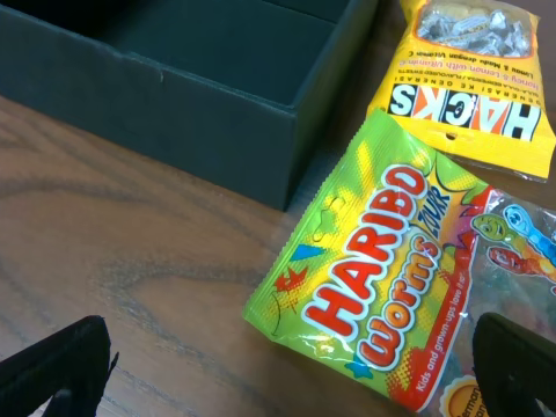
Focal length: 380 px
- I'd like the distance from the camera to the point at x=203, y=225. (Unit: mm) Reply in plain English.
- The point at x=203, y=225 has a depth from the camera of 208 mm.
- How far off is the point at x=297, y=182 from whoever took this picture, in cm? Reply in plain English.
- Measured from the camera, the point at x=297, y=182 is 21.2 cm away.
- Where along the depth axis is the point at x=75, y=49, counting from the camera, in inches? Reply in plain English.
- The estimated depth of the point at x=75, y=49 from the camera is 6.7 in.
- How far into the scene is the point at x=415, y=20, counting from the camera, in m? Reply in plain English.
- Along the camera's viewing axis, the point at x=415, y=20 is 0.272 m out.
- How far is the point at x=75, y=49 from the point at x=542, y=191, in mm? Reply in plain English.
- distance from the point at x=75, y=49 to the point at x=542, y=191 is roughly 274 mm
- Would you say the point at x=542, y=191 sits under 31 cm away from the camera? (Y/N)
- Y
